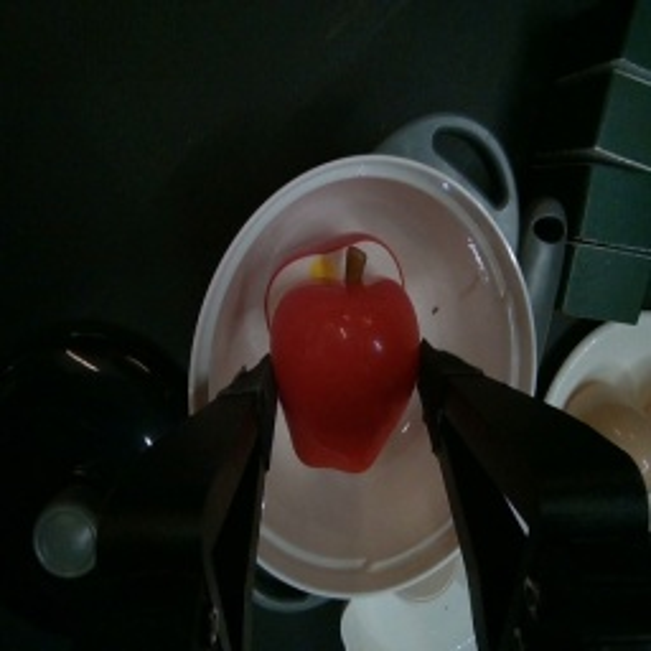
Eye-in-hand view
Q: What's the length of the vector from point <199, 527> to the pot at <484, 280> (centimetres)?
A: Roughly 11.1 centimetres.
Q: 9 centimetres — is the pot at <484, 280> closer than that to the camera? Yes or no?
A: No.
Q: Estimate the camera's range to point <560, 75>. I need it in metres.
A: Roughly 0.172 metres.
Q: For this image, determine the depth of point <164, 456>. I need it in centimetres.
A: Roughly 8.6 centimetres.
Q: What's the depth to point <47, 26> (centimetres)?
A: Roughly 14.6 centimetres.
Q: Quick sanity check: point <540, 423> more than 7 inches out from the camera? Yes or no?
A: No.
